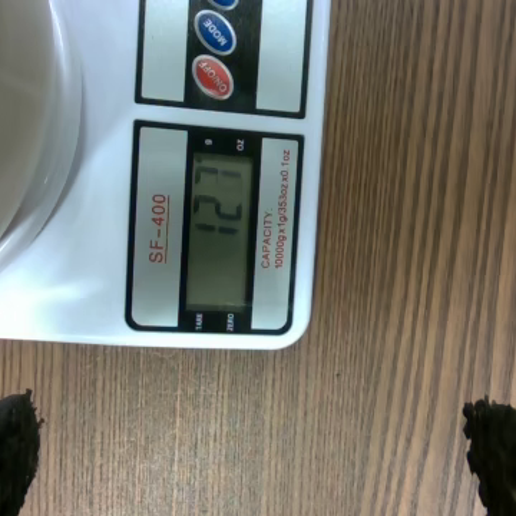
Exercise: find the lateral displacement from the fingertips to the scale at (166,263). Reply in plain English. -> Measured sideways from the fingers, the position of the scale is 3.2 cm to the left.
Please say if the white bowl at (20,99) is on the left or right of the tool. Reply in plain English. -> Measured against the claw, the white bowl lies left.
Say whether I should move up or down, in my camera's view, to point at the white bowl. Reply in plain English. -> In the wrist camera frame, the gripper points at the white bowl by going up.
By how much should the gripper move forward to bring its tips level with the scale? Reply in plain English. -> The scale lies ahead of the gripper tips, along the gripper axis, by 6.6 cm.
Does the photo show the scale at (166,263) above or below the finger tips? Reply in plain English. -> In the photo, the scale at (166,263) is above the finger tips.
